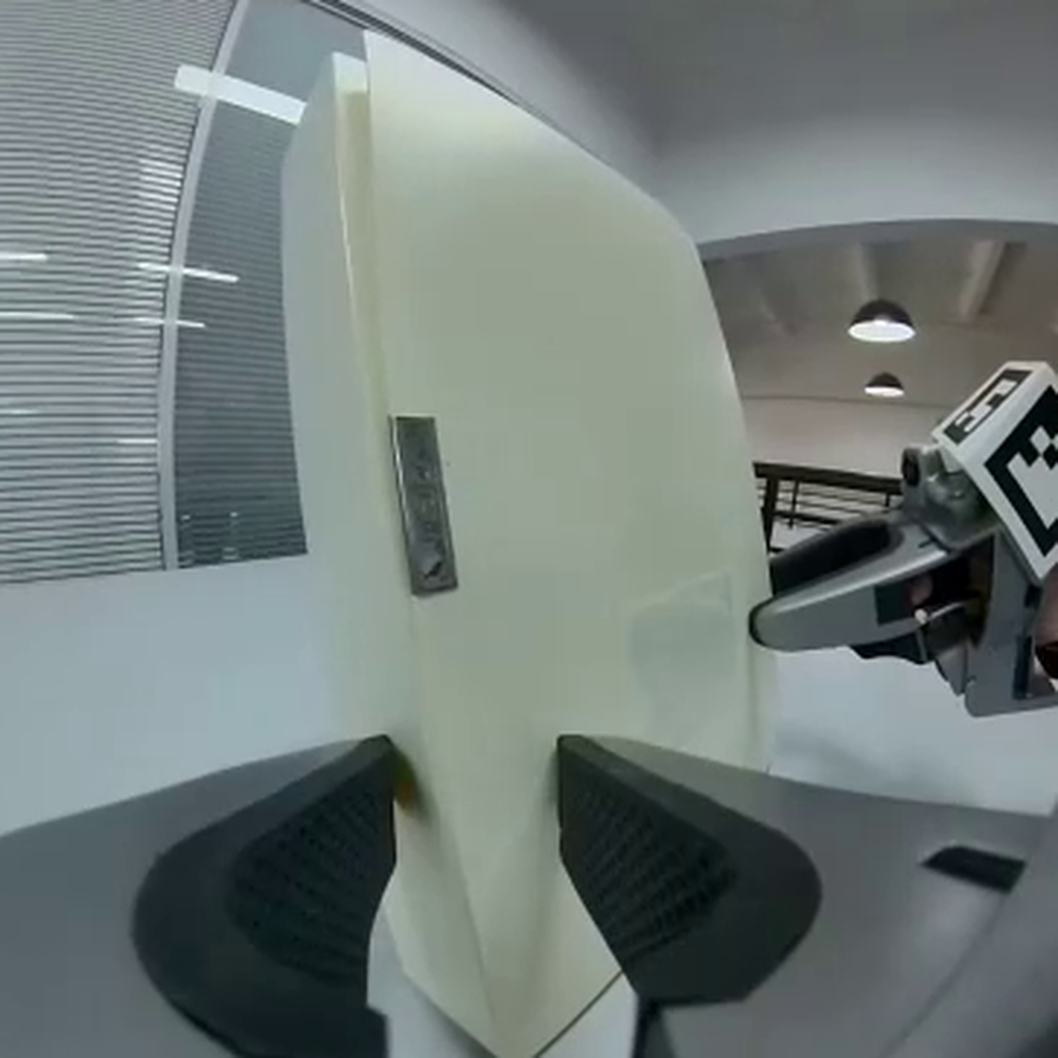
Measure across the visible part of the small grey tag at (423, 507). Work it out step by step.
True size: about 4.0 cm
Edge pixels: (411, 418), (435, 592)
Apparent size = sqrt((435 - 411)^2 + (592 - 418)^2) = 176 px
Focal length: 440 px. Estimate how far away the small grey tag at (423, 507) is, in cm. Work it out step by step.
Depth = focal length * true size / apparent size = 440 * 4.0 / 176 = 10.0 cm
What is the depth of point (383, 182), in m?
0.099
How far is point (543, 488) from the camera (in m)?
0.114
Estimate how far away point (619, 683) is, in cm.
12.2
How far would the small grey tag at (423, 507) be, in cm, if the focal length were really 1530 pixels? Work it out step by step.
Depth = focal length * true size / apparent size = 1530 * 4.0 / 176 = 34.8 cm
